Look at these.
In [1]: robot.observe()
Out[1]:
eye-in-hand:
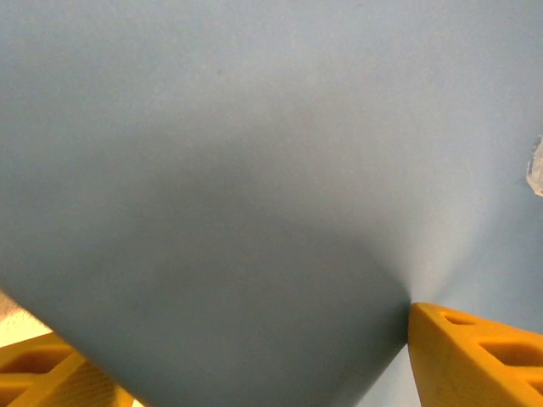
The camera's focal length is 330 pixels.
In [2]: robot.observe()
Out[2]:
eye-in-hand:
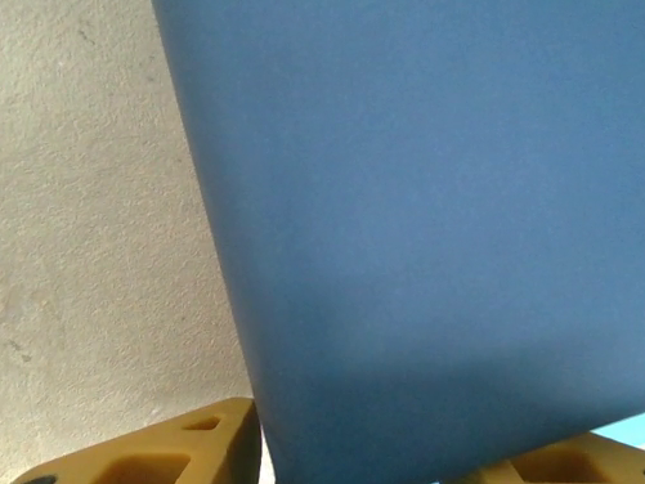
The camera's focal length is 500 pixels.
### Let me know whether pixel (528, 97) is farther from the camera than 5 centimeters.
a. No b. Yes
b

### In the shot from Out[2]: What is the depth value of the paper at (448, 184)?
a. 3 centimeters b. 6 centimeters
b

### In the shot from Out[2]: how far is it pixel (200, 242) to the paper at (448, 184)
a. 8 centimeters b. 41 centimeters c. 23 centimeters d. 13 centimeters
a

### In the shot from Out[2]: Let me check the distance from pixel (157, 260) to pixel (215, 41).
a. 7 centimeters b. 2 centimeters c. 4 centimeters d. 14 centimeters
a

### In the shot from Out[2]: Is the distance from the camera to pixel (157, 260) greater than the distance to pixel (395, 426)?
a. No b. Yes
b

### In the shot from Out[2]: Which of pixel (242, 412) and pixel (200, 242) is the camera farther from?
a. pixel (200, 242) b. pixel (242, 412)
a

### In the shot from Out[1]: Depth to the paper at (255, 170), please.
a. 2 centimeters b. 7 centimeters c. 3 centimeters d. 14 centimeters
b

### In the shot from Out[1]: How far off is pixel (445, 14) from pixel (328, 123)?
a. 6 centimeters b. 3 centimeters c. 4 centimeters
c

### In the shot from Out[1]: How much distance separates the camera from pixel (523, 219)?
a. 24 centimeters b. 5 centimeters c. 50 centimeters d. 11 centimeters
d

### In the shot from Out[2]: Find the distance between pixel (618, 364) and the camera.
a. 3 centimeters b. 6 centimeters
b

